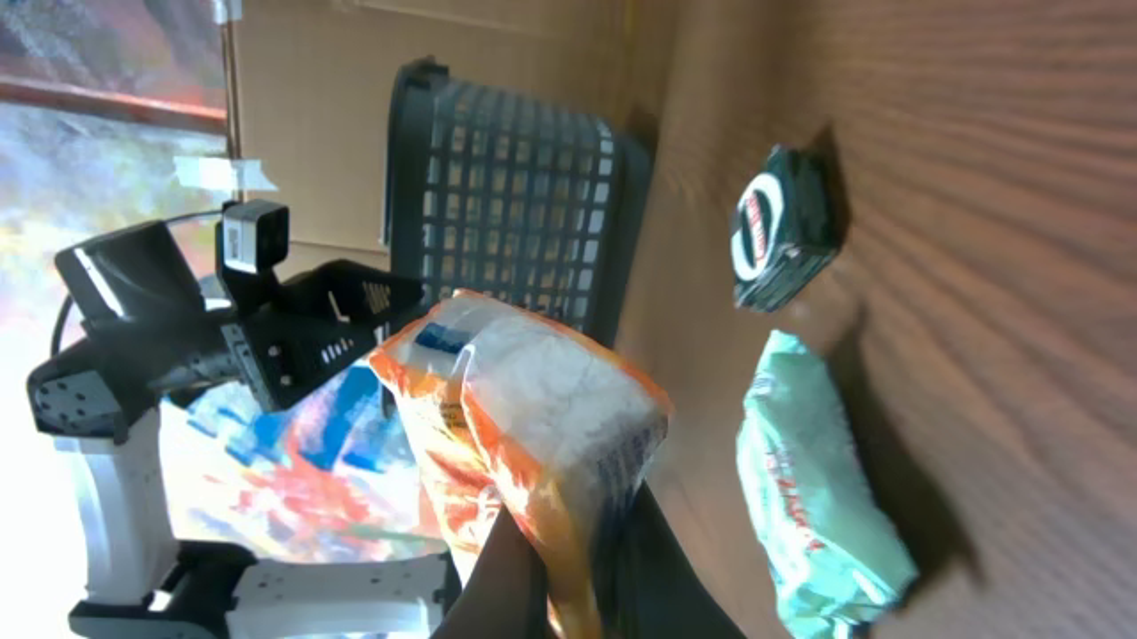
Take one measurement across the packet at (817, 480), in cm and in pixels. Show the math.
Actual size: about 4.6 cm
Edges: (750, 510), (857, 463)
Apparent size = sqrt((857 - 750)^2 + (510 - 463)^2) = 117 px
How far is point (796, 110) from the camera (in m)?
0.323
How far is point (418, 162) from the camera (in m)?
0.590
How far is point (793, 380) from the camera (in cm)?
24.6
